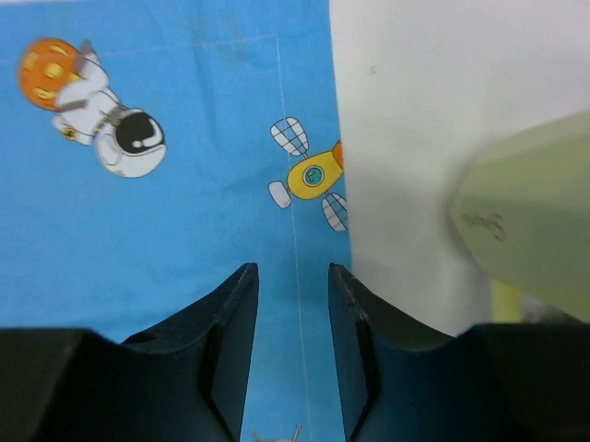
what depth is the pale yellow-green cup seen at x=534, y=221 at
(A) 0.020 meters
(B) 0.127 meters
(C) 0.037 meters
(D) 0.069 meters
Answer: B
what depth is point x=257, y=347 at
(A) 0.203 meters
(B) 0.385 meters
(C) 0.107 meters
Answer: A
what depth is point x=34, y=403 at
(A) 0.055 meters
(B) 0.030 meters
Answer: B
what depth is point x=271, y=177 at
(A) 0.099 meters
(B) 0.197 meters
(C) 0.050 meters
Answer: B
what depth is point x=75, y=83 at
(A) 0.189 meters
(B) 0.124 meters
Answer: A
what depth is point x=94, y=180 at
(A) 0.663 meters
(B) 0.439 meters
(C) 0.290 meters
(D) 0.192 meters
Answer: D
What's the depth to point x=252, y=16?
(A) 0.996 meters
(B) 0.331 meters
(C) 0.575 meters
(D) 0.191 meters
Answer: D
